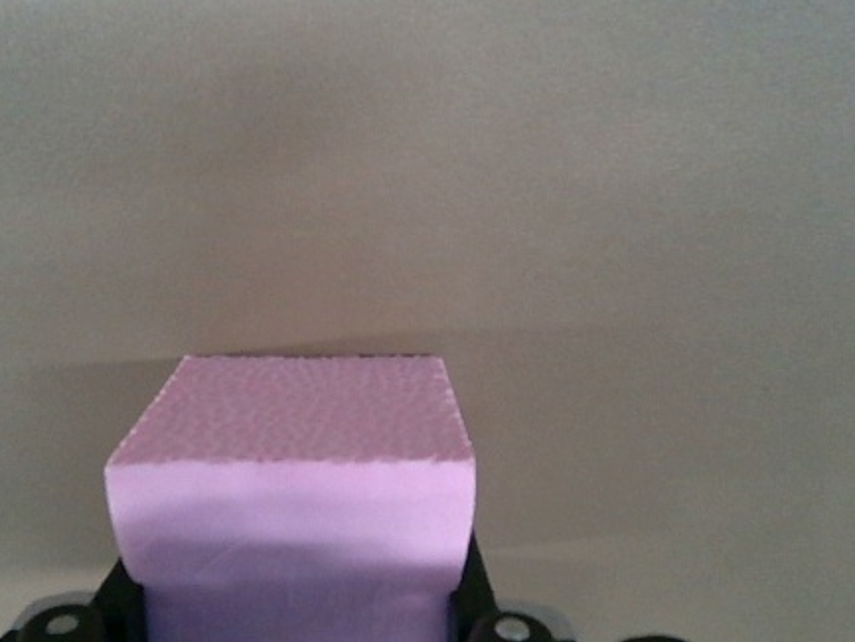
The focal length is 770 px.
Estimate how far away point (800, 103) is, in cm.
14.5
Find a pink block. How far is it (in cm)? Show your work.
Pixel: (291, 494)
Edges: (121, 557), (465, 557)
Size in the image = 465 - 121 = 344 px
Actual size ≈ 5.5 cm
Depth = focal length * actual size / size in the image = 770 * 5.5 / 344 = 12.3 cm
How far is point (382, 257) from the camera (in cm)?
16.0
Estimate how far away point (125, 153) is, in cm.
14.9
